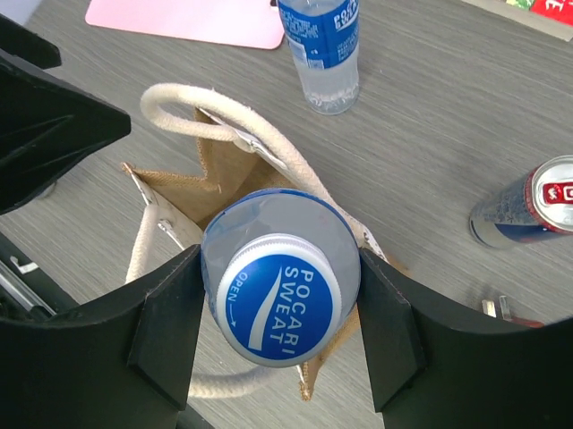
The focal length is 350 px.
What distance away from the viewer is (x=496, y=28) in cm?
39.1

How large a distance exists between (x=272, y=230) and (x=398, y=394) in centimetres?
5.9

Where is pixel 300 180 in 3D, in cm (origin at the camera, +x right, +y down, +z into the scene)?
(0.7, -1.9, 19.4)

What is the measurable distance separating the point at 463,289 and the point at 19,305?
52.8 cm

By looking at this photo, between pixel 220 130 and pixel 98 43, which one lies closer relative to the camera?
pixel 220 130

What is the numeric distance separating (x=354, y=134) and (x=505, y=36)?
0.200 m

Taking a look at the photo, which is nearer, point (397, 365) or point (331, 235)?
point (397, 365)

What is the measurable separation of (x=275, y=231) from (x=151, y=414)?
0.061m

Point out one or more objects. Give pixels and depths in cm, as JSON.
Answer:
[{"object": "blue cap", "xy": [282, 299], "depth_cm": 10.3}, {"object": "drink can", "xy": [528, 206], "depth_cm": 23.5}]

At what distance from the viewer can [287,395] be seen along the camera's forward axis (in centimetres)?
36.1

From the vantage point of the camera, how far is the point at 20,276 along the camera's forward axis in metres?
0.463

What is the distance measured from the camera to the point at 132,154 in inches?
17.80

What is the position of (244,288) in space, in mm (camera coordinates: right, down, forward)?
(-13, 22, 102)

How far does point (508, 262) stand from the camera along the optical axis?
0.344 metres

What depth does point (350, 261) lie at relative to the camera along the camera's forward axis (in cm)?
12.4

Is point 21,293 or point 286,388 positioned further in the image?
point 21,293

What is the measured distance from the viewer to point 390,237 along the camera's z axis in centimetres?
37.1

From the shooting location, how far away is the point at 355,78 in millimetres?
366
